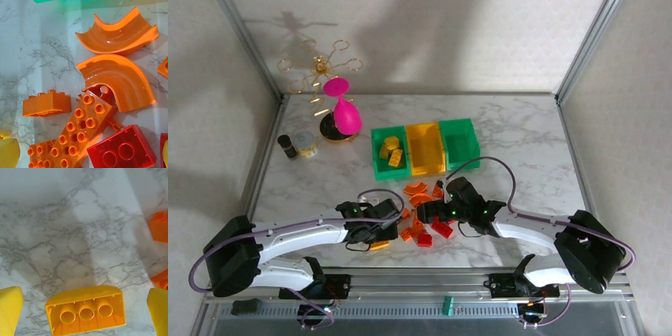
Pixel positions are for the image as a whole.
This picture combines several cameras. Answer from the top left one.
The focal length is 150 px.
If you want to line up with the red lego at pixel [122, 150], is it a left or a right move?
right

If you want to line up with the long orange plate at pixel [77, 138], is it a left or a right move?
left

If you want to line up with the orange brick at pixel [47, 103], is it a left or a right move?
left

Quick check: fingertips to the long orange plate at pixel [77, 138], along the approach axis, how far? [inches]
1.4 inches

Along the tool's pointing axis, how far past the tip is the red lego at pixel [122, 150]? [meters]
0.017 meters

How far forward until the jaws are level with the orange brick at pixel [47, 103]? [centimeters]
6.3 centimeters

